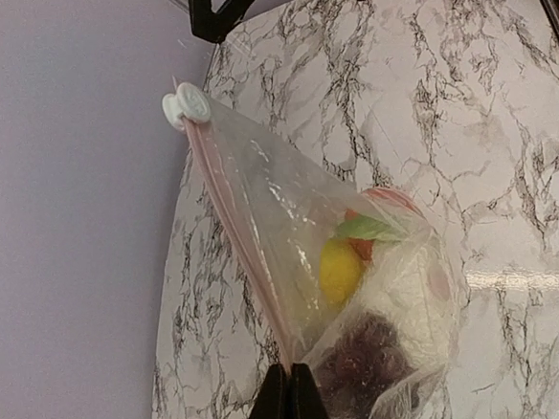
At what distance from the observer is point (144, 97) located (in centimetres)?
61.5

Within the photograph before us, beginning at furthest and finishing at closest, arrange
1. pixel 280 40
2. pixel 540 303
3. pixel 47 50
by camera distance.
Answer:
pixel 280 40
pixel 47 50
pixel 540 303

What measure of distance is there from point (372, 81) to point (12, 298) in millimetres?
676

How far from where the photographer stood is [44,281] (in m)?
0.446

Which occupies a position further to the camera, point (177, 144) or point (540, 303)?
point (177, 144)

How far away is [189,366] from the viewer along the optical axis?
0.526 meters

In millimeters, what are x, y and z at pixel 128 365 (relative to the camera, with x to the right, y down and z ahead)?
(-308, 317, 556)

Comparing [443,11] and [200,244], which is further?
[200,244]

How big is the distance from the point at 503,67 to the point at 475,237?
9.20 inches

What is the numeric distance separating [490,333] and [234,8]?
0.369 m

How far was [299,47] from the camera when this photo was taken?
55.9 cm

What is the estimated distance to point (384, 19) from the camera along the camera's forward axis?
18.12 inches

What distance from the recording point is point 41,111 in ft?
1.462

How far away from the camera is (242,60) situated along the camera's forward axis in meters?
0.654

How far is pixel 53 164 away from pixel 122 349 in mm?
377

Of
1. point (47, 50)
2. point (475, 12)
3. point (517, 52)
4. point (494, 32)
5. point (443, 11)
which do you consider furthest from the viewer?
point (47, 50)

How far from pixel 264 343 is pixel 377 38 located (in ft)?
1.669

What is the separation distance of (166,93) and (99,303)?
0.461 m

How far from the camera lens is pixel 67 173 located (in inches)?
19.30

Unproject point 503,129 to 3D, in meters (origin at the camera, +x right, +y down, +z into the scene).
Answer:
(0.270, -0.097, 0.318)

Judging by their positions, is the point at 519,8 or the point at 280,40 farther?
the point at 280,40

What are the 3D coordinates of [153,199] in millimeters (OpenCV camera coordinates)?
(-260, -21, 634)

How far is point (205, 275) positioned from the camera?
1.818ft
